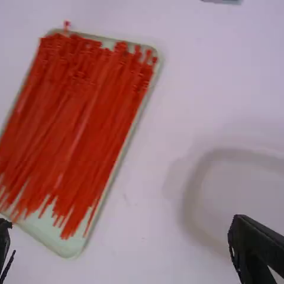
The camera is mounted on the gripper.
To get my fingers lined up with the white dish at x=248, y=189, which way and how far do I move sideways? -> right 6.6 inches
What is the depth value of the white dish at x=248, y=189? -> 11.9 inches
